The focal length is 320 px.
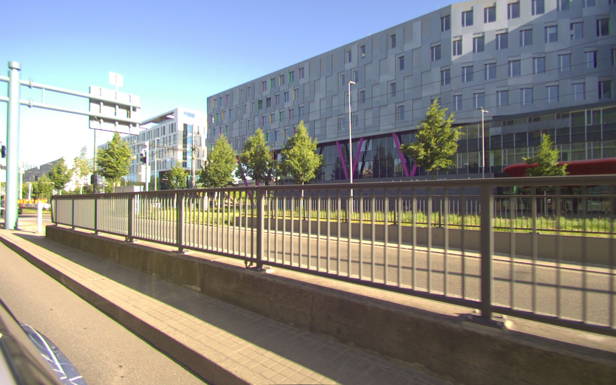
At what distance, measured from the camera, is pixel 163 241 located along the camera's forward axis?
1190cm

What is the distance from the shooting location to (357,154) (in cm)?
5399

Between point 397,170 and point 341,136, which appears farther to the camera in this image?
point 341,136

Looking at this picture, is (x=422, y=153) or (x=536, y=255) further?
(x=422, y=153)

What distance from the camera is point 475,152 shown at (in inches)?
1740

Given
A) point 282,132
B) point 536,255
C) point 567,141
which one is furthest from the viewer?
point 282,132

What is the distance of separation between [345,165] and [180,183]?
28555mm

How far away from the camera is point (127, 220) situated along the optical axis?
251 inches

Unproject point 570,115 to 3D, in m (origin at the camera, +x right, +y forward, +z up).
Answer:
(30.31, 36.33, 8.44)

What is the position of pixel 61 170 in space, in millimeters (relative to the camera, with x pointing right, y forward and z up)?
(-30583, 40548, 2578)

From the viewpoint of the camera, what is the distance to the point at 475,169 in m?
42.9

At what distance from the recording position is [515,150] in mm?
39991

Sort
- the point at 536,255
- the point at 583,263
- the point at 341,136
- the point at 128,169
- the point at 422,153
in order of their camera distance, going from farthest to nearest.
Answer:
the point at 341,136 → the point at 422,153 → the point at 128,169 → the point at 536,255 → the point at 583,263

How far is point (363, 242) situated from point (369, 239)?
0.86 m

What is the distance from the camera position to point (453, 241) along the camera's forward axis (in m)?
9.71

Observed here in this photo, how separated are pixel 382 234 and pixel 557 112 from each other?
3858 cm

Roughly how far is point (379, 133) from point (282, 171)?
16.7 metres

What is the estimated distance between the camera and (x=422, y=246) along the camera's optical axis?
32.4 feet

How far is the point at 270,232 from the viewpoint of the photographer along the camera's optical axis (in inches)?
558

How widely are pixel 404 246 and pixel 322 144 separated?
50383 mm

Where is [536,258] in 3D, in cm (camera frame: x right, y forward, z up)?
(605, 830, -170)

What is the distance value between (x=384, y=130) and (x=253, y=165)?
21.4m

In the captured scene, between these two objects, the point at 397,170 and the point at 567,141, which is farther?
the point at 397,170
